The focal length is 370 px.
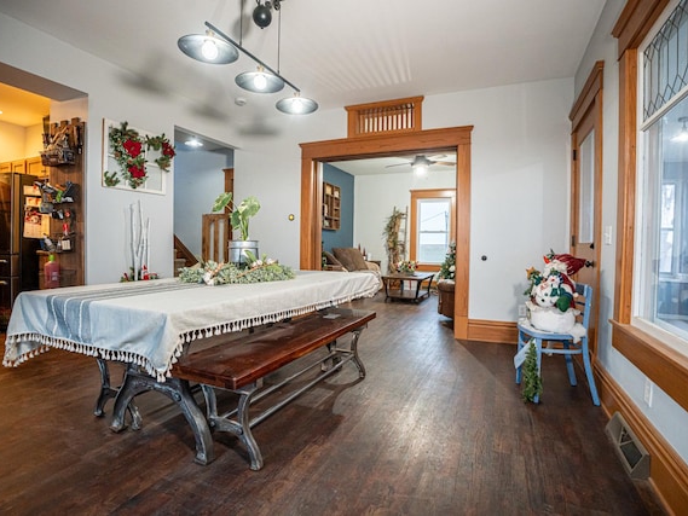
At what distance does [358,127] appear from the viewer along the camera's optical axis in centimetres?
461

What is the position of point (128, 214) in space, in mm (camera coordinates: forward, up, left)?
(3925, 463, 2280)

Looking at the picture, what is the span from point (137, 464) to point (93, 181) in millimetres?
2941

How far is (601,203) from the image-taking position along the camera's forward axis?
2.56 metres

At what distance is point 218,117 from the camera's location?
498cm

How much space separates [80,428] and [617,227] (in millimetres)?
3318

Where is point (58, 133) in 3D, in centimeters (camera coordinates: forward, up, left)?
(363, 122, 279)

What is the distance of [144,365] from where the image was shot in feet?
4.92

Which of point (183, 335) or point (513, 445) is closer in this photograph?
point (183, 335)

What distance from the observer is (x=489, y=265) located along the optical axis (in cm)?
401

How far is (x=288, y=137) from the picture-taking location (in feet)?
16.6

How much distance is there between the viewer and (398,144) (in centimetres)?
437

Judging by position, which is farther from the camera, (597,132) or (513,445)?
(597,132)

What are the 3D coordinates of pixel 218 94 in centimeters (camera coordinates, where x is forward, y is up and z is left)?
(438, 194, 149)

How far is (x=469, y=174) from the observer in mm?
4064

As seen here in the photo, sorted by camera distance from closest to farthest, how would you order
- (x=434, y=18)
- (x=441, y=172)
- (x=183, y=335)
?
(x=183, y=335) < (x=434, y=18) < (x=441, y=172)

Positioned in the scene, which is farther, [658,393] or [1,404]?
[1,404]

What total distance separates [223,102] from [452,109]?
2801mm

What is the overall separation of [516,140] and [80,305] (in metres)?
4.03

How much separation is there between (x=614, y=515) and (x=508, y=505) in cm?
39

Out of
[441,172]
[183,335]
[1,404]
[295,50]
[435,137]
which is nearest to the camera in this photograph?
[183,335]

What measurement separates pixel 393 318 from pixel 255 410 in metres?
3.21

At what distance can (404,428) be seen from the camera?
2074 millimetres
